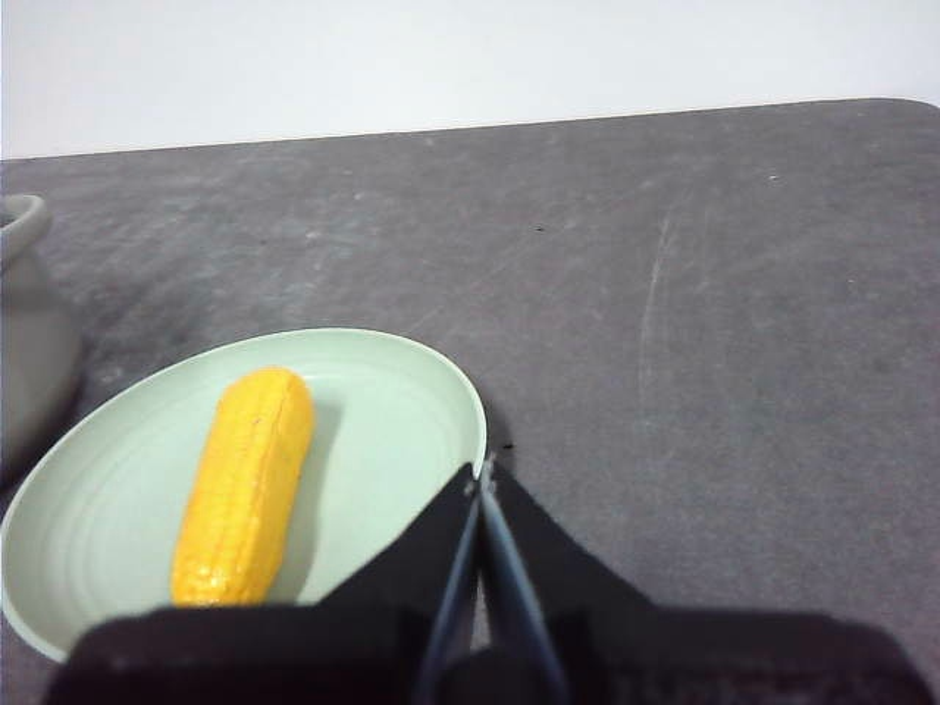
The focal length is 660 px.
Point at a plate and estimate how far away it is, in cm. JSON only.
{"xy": [90, 529], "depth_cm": 28.7}
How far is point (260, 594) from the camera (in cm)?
23.5
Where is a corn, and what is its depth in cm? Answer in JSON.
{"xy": [229, 547], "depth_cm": 23.2}
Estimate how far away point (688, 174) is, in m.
0.573
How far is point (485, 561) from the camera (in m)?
0.114
